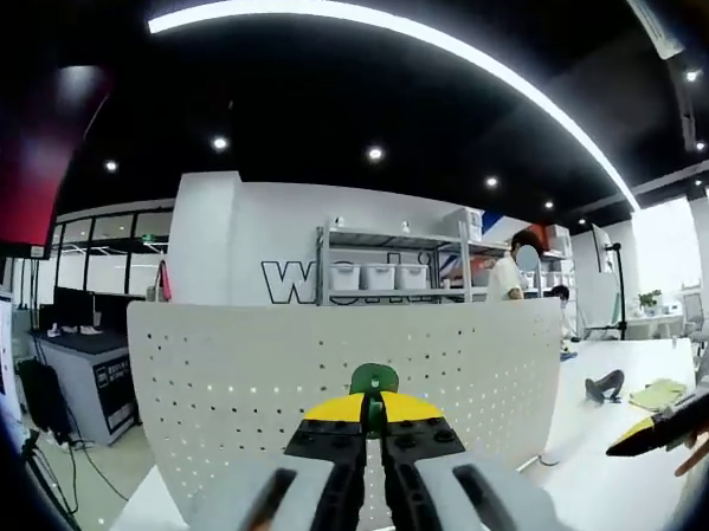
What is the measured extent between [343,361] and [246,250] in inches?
101.00

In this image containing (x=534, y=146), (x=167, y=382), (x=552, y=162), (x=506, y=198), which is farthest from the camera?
(x=506, y=198)

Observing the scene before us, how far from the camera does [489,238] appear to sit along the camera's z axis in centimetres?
350.9

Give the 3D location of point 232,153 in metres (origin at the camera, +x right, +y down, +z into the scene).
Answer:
(-1.506, -1.387, 2.595)

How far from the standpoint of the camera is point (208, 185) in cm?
228.2

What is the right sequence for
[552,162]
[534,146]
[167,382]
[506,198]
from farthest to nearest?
[506,198] > [552,162] > [534,146] > [167,382]

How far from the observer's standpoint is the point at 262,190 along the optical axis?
8.827 ft

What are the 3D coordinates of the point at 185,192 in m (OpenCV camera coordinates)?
(-1.854, -0.817, 2.197)

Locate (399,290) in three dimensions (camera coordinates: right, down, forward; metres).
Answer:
(0.420, 0.232, 2.312)

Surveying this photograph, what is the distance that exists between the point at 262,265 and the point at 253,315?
2.476m

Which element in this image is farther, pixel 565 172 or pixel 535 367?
pixel 565 172

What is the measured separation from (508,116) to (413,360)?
2.911m

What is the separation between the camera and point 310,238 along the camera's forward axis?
275.5 cm

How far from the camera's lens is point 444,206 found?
3.358 m

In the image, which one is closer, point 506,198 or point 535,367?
point 535,367

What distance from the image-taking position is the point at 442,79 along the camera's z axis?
1727 mm

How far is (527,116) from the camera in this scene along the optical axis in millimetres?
1895

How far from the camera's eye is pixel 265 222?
264.1 centimetres

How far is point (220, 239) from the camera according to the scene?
2.236 meters

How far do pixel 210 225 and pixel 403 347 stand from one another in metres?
2.526

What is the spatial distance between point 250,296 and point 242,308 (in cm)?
244.9

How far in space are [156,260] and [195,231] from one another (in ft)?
3.663

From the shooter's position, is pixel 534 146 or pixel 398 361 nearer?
pixel 398 361
